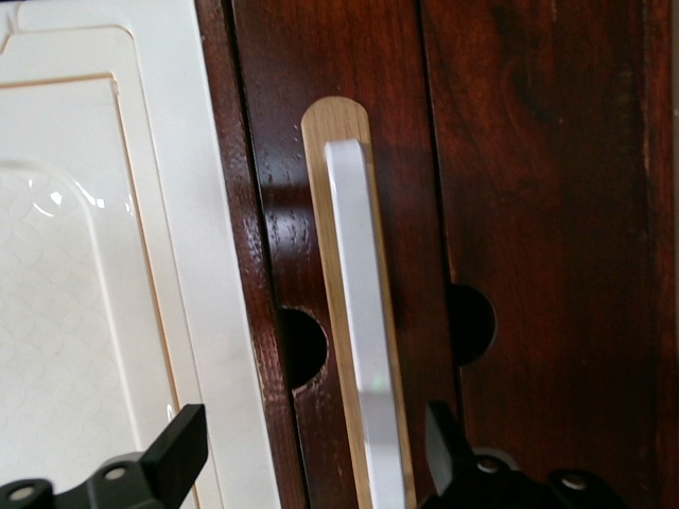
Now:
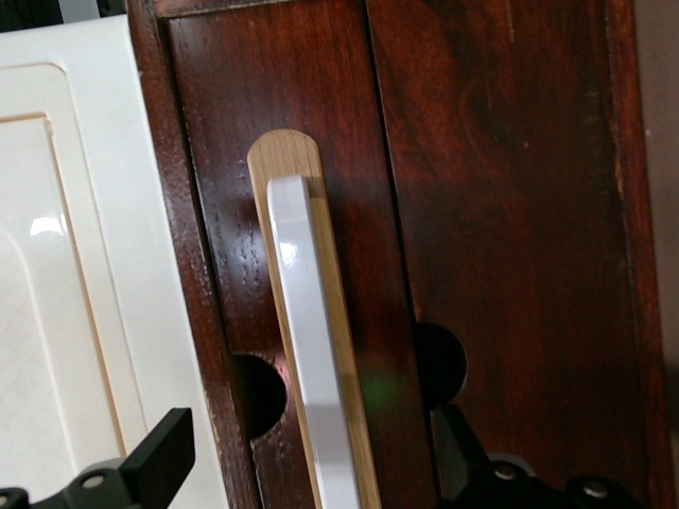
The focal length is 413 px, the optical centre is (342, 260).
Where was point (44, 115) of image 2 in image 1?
[110, 75]
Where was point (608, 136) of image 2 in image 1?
[638, 114]
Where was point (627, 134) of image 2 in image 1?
[657, 113]
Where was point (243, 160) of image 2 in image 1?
[297, 125]
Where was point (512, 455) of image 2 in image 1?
[532, 410]
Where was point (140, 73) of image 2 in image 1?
[202, 38]
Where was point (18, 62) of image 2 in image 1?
[89, 24]
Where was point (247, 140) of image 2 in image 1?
[301, 106]
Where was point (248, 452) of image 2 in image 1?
[290, 399]
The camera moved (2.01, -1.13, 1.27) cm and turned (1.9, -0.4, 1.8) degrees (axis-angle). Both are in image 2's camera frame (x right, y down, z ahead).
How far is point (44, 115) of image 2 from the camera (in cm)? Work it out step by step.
Same point in image 1: (110, 75)
Lens distortion: small
Corrected for the turn = (110, 75) rotated by (-1.9, 0.4, -1.8) degrees = (112, 99)
Shift in x = 112 − 44 = 68 px
Pixels from centre = 112 − 342 = -230 px
Depth = (focal length × move right − pixels from centre × move ahead) / shift = (413 × 2.01 − (-230) × 1.27) / 68 = (830.13 − (-292.1)) / 68 = 1122.23 / 68 = 16.5 cm
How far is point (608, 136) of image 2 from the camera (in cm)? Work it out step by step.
Same point in image 1: (638, 114)
Lens distortion: small
Corrected for the turn = (638, 114) rotated by (-1.9, 0.4, -1.8) degrees = (634, 119)
Shift in x = 634 − 608 = 26 px
Pixels from centre = 634 − 342 = 292 px
Depth = (focal length × move right − pixels from centre × move ahead) / shift = (413 × 2.01 − 292 × 1.27) / 26 = (830.13 − 370.84) / 26 = 459.29 / 26 = 17.7 cm
